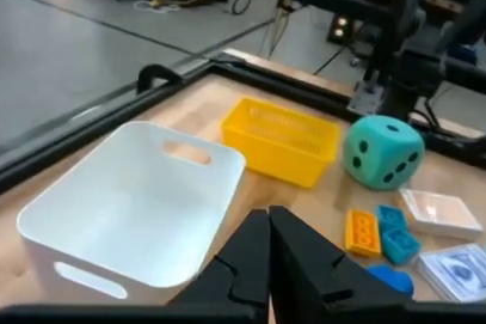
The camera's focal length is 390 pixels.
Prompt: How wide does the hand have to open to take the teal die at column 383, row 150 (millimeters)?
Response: Approx. 105 millimeters.

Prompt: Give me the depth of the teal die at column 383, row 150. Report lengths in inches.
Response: Approx. 20.2 inches.

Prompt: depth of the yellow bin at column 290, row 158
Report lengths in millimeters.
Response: Approx. 497 millimeters.

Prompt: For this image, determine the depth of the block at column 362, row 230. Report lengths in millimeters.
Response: Approx. 437 millimeters.

